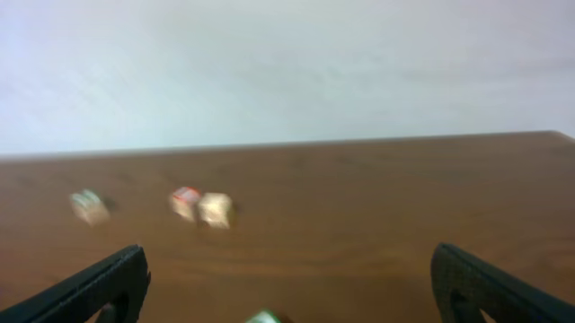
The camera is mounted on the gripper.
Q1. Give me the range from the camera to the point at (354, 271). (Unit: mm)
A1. About 322 mm

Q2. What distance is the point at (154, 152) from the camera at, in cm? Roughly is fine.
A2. About 62 cm

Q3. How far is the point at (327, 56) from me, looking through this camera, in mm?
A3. About 569 mm

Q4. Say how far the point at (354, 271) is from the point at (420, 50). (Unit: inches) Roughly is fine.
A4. About 18 in

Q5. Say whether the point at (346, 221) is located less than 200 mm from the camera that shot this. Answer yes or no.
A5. No

